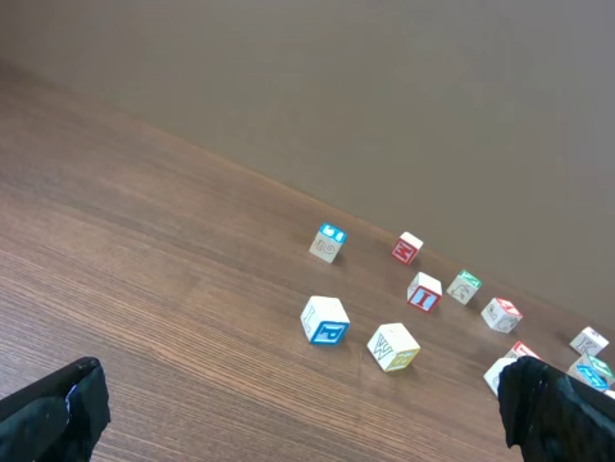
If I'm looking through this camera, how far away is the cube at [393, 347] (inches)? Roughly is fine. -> Maybe 14 in.
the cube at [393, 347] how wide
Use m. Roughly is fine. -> 0.04 m
